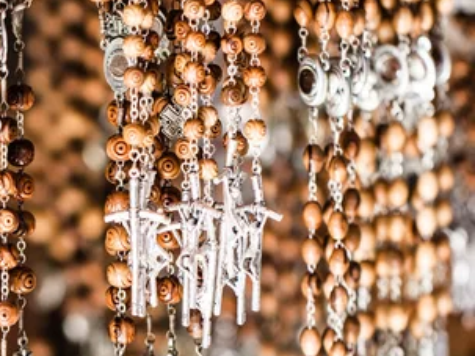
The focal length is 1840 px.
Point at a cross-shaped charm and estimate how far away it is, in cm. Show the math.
Position in the image: (196, 257)
Opposite edges: (193, 185), (204, 347)
Size in the image = √((204 − 193)² + (347 − 185)²) = 162 px
Actual size ≈ 4.4 cm
Depth = focal length × actual size ÷ size in the image = 1840 × 4.4 ÷ 162 = 50.0 cm
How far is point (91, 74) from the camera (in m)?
0.675
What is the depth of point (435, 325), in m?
0.594
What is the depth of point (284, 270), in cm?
65.8
